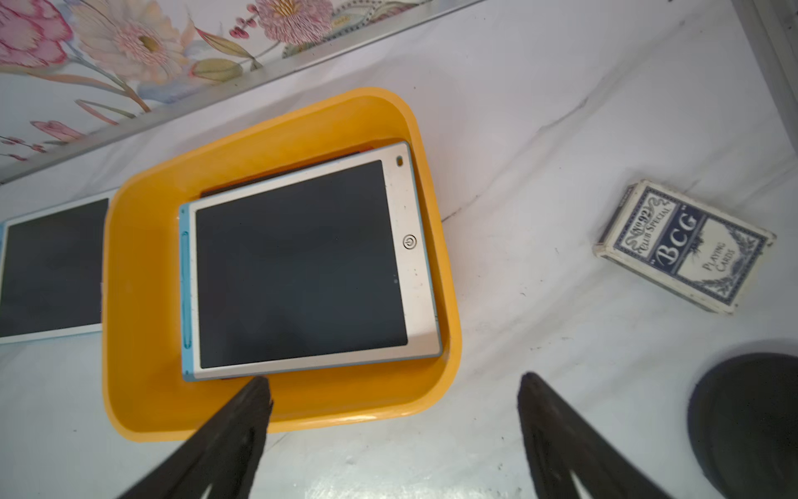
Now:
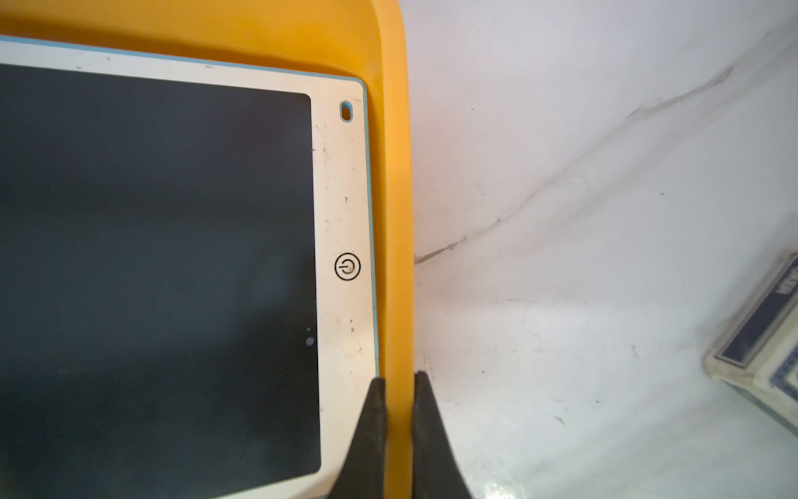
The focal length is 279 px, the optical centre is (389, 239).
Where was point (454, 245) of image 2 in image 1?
[455, 212]
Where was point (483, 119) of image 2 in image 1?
[462, 146]
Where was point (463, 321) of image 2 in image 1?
[465, 251]
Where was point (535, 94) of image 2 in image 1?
[487, 128]
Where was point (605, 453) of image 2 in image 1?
[549, 306]
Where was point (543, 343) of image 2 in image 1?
[509, 255]
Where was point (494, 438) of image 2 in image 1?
[490, 309]
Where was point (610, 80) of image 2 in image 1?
[525, 115]
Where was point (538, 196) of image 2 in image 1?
[496, 180]
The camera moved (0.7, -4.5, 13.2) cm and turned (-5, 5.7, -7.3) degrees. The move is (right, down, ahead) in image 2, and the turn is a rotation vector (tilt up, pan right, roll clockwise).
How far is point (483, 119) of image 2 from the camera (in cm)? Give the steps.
Same point in image 1: (462, 146)
Lens distortion: small, but non-square pixels can throw off triangulation
Estimated depth ≈ 14.9 cm
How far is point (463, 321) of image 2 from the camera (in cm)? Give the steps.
Same point in image 1: (465, 251)
Lens distortion: small
With the camera's turn undone = (465, 251) rotated by (5, -5.7, 7.3) degrees = (435, 234)
Shift in y = 234 - 321 = -87 px
Pixels from centre = 234 - 239 = -5 px
Depth = (focal length · move down - pixels from centre · move ahead) / shift = (279 · (-4.5) - (-5) · 13.2) / (-87) = (-1255.5 - (-66)) / (-87) = -1189.5 / (-87) = 13.7 cm
